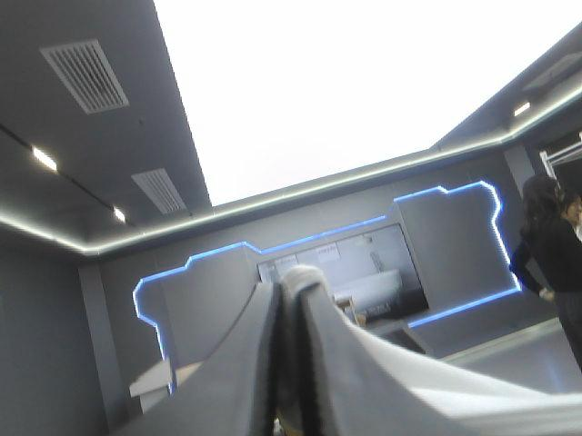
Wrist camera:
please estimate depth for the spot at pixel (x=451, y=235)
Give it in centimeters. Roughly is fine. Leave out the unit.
621

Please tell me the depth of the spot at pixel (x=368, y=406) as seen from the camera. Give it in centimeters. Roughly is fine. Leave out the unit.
7

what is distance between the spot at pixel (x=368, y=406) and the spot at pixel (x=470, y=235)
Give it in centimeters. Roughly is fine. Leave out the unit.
668

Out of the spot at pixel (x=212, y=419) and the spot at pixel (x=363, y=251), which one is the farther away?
spot at pixel (x=363, y=251)

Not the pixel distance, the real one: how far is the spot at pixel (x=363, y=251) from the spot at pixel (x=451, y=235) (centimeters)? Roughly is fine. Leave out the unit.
127

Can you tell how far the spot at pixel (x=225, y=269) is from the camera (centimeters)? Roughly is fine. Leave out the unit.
572

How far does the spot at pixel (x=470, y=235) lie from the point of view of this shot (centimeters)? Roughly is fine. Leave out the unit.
623

